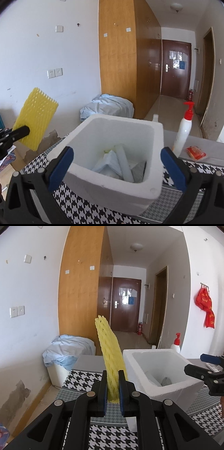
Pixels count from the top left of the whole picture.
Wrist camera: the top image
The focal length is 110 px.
Check whether the red packet @ column 195, row 153 lies at a greater depth than the box @ column 109, row 179.
Answer: yep
Camera distance of pixel column 148, row 155? Round it. Write numbers in words.
Answer: twenty-one centimetres
So how far is the box @ column 109, row 179 from the red packet @ column 195, row 153? Round it. Write numbers in words.
Answer: thirty-five centimetres
checking depth order, pixel column 50, row 66 or pixel column 146, row 92 nearer the camera?
Answer: pixel column 50, row 66
For pixel column 118, row 68 and pixel column 180, row 37, whose distance to the camera is larger?
Answer: pixel column 180, row 37
What is the Euclidean distance between pixel column 50, row 66 and pixel column 71, row 83? Round it. Write numbers in words.
Answer: thirty-five centimetres
Along the viewing direction, how far away is pixel column 71, row 83? Round it. Write numbers in words.
Answer: one hundred seventeen centimetres
